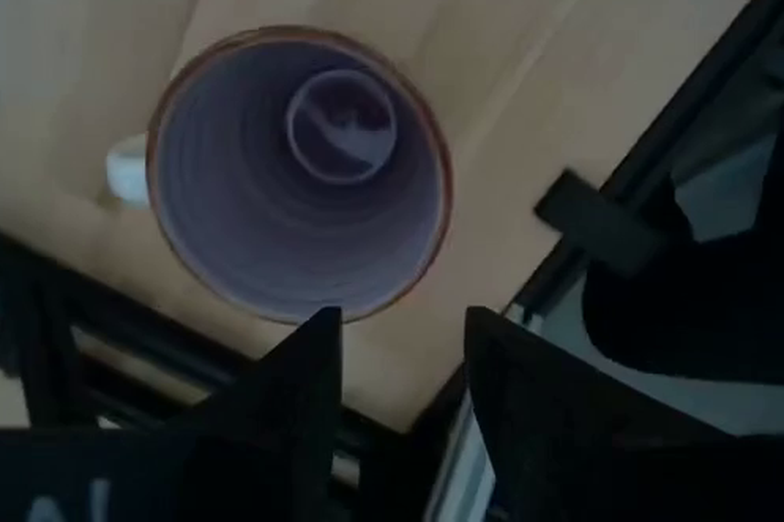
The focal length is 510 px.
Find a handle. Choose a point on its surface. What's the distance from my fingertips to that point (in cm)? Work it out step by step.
Where the fingertips would meet: at (410, 332), depth: about 11.0 cm
Handle: at (126, 156), depth: about 24.1 cm
Forward = object depth - fingertip depth = 24.1 - 11.0 = 13.1 cm
Right of the fingertips: about -12.2 cm
Down from the fingertips: about -6.0 cm
Total distance = sqrt(forward^2 + right^2 + down^2) = sqrt(13.1^2 + (-12.2)^2 + (-6.0)^2) = 18.9 cm
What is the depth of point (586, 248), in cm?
23.9
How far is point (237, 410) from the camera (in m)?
0.063
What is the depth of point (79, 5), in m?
0.217
